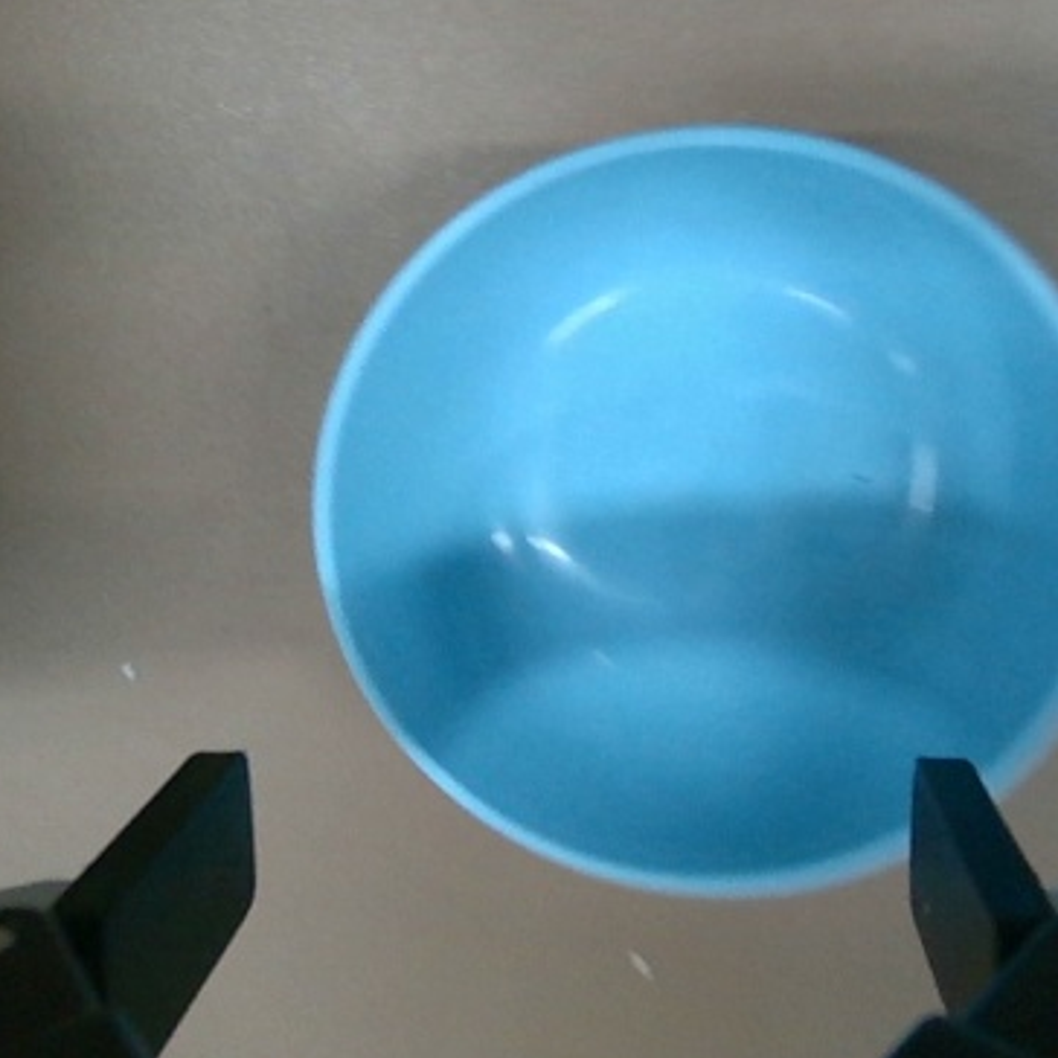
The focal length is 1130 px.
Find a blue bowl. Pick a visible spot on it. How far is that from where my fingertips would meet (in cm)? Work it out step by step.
Where the fingertips would meet: at (580, 824), depth ≈ 16.4 cm
Blue bowl: at (728, 475), depth ≈ 23.1 cm
Ahead = object depth - fingertip depth = 23.1 - 16.4 = 6.7 cm
Right of the fingertips ≈ 2.6 cm
Down from the fingertips ≈ -4.7 cm
Total distance = sqrt(ahead^2 + right^2 + down^2) = sqrt(6.7^2 + 2.6^2 + (-4.7)^2) = 8.6 cm
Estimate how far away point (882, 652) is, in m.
0.229
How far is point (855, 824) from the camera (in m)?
0.207
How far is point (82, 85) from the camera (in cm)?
22.2
